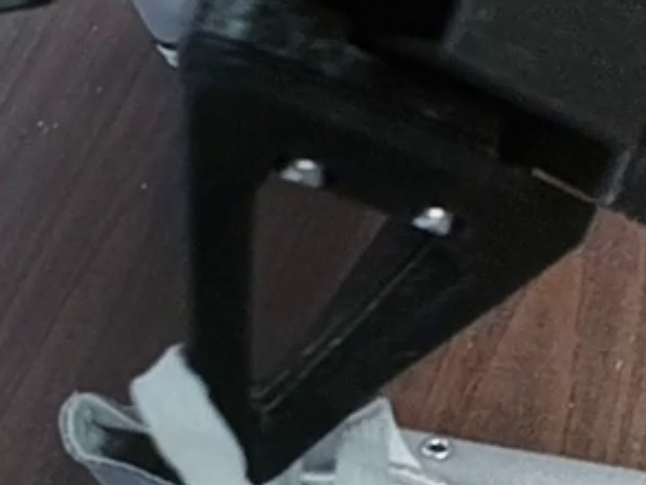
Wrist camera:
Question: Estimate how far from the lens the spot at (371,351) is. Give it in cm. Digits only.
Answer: 12.3

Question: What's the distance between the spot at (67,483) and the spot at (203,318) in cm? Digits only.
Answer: 19.7

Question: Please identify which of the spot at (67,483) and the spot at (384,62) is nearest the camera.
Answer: spot at (384,62)

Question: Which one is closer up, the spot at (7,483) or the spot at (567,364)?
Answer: spot at (567,364)

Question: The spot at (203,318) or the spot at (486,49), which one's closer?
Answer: spot at (486,49)

